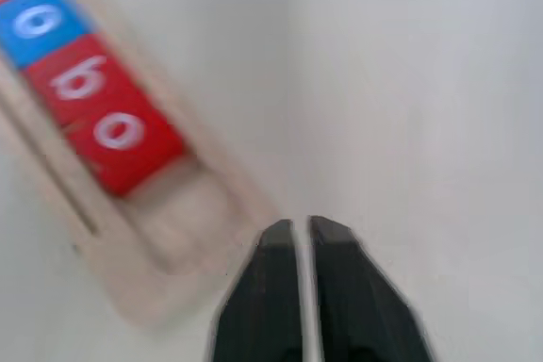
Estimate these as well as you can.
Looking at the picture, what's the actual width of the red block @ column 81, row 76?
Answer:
1.1 in
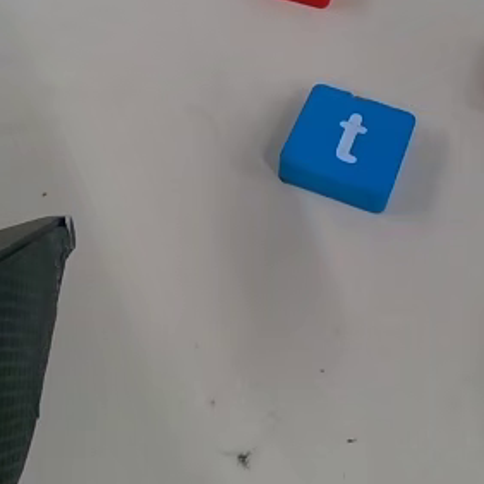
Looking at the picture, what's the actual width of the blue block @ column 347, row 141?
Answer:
1.2 in
